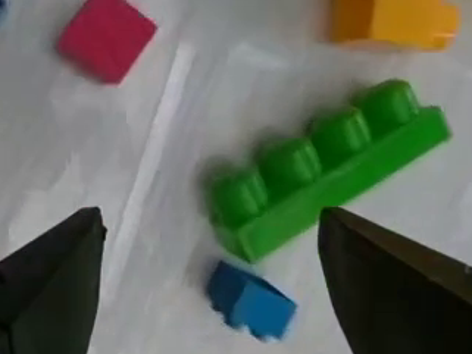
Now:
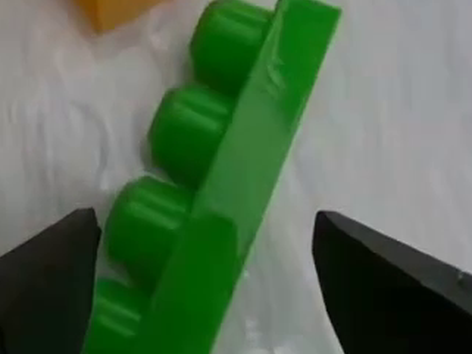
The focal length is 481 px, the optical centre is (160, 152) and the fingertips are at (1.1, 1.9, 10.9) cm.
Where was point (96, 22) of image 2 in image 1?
[335, 39]
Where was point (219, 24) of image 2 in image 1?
[394, 97]
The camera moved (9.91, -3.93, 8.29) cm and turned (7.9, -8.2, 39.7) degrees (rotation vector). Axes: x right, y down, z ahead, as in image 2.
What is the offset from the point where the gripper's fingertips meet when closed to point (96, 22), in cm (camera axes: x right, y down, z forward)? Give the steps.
Same point in image 1: (335, 39)
Lens distortion: small
Without the rotation = (335, 39) rotated by (-7.9, 8.2, -39.7) degrees = (309, -10)
Disparity in x = 309 - 96 = 213 px
Pixels from centre = 309 - 160 = 149 px
Depth = (focal length * move right - pixels from centre * move ahead) / disparity = (481 * 9.91 - 149 * 8.29) / 213 = (4766.71 - 1235.21) / 213 = 3531.5 / 213 = 16.6 cm
Right of the camera = (x - centre x) * depth / focal length = (96 - 160) * 16.6 / 481 = -2.2 cm
Down from the camera = (y - centre y) * depth / focal length = (22 - 152) * 16.6 / 481 = -4.5 cm
From the fingertips = (right, down, depth) - fingertips = (-2.2, -4.5, 16.6) - (1.1, 1.9, 10.9) = (-3.3, -6.4, 5.7) cm
If I closed now, would that point be between the fingertips? no
